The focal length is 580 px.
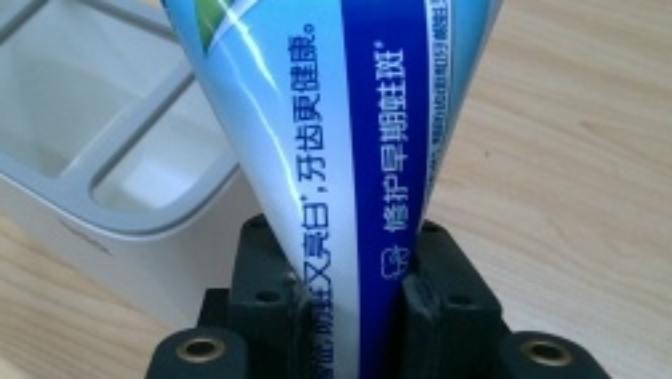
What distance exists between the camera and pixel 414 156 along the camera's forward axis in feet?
0.263

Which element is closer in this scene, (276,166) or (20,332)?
(276,166)

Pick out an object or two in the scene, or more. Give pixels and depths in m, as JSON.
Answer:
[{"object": "organiser", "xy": [46, 121], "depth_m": 0.206}, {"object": "tube", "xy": [356, 121], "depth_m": 0.078}]

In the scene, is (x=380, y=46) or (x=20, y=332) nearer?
(x=380, y=46)

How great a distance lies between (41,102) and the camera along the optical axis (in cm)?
20.8

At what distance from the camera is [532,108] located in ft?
1.037

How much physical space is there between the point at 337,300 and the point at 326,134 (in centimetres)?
2.4

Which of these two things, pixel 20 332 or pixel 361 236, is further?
pixel 20 332

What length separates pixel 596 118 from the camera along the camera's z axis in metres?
0.309

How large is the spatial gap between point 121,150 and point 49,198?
0.082 ft

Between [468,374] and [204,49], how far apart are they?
0.182 feet

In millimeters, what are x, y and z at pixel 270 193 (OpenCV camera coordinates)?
(-9, 1, 82)

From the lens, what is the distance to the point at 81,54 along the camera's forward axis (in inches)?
8.35

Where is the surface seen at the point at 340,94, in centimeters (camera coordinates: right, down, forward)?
(0.0, -1.2, 7.7)

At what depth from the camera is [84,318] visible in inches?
10.28

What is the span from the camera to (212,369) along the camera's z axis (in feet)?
0.217

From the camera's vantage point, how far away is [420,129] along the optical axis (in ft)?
0.260

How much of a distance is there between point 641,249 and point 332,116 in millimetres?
238
